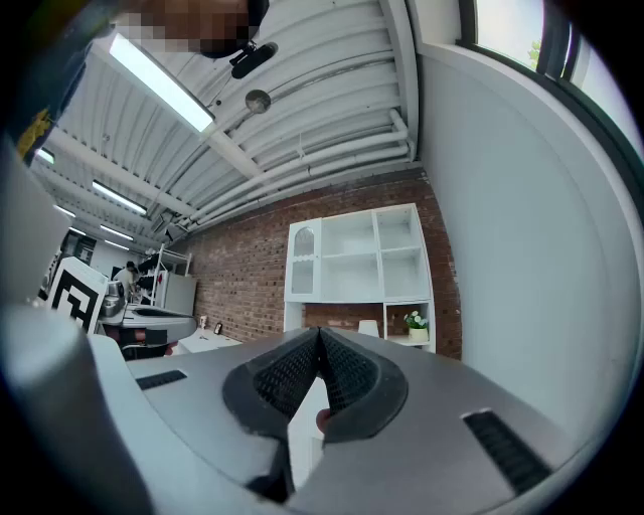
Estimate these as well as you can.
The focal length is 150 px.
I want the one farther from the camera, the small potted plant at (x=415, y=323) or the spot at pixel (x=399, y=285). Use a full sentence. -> Between the small potted plant at (x=415, y=323) and the spot at pixel (x=399, y=285), the object deeper in the scene is the spot at pixel (x=399, y=285).
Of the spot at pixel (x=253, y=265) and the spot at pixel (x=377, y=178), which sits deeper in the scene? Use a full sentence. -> Between the spot at pixel (x=253, y=265) and the spot at pixel (x=377, y=178), the object deeper in the scene is the spot at pixel (x=253, y=265).
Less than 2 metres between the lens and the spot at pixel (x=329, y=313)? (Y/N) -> Y
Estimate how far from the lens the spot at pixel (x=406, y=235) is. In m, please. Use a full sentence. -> The z-distance from the camera to the spot at pixel (x=406, y=235) is 1.16 metres.
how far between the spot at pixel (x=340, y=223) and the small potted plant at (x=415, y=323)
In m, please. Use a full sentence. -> The Euclidean distance from the spot at pixel (x=340, y=223) to the small potted plant at (x=415, y=323) measures 0.90 metres.
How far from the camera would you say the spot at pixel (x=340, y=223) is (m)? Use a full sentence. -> The camera is separated from the spot at pixel (x=340, y=223) by 1.24 metres.
